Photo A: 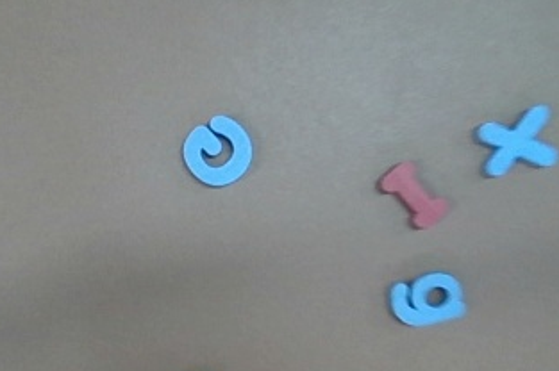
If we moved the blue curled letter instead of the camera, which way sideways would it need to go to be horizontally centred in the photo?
left
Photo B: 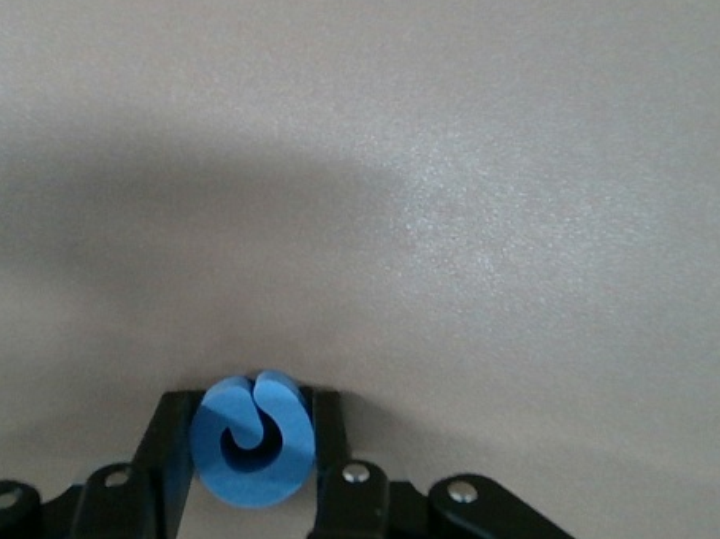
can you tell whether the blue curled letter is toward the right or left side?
left
